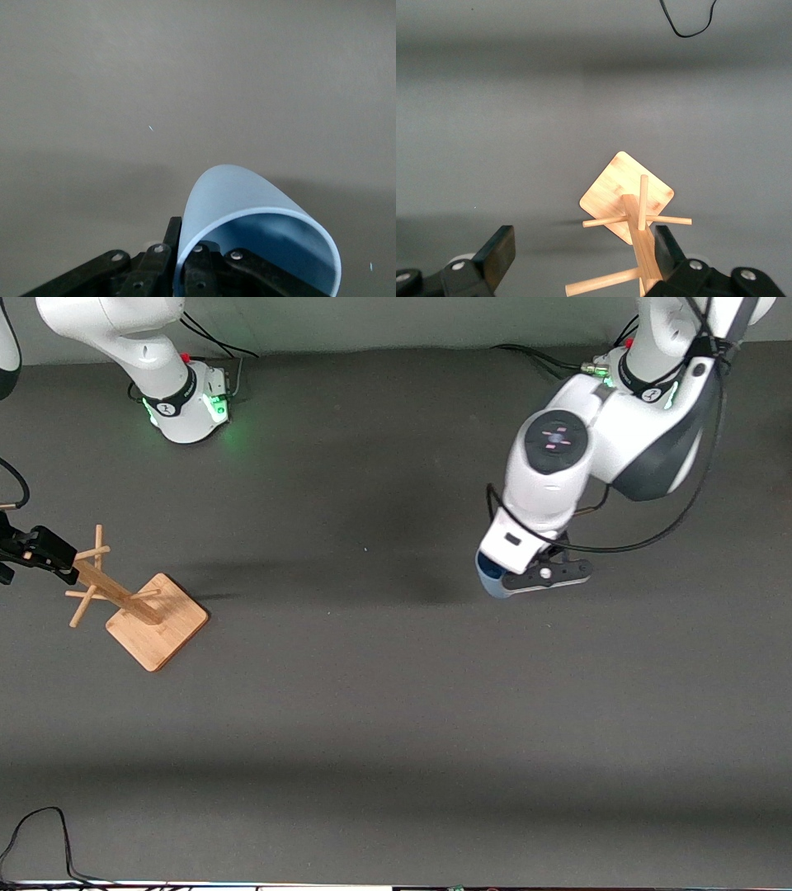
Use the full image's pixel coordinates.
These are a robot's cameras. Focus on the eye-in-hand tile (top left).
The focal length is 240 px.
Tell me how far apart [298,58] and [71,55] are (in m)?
0.33

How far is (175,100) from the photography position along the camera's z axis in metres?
0.35

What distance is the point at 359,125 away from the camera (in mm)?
343

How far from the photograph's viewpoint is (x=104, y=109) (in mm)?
359

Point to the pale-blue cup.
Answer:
[247,216]

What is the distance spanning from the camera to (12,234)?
40.7 cm

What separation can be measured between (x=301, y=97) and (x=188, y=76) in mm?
164

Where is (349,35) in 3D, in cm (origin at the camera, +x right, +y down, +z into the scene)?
(20.3, -15.8, 32.2)

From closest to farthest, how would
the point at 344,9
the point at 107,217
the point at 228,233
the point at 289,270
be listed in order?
the point at 289,270 → the point at 228,233 → the point at 344,9 → the point at 107,217

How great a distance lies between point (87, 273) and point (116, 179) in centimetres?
29.1

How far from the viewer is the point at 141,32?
13.27 inches

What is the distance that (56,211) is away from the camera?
1.293ft

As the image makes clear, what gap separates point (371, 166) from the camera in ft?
1.16

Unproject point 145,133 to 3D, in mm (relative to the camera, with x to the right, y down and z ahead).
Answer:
(-82, -26, 363)

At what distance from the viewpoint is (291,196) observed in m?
0.37

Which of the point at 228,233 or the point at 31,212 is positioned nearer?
the point at 228,233

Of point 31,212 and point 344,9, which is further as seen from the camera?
point 31,212

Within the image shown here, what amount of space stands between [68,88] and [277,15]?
0.32m
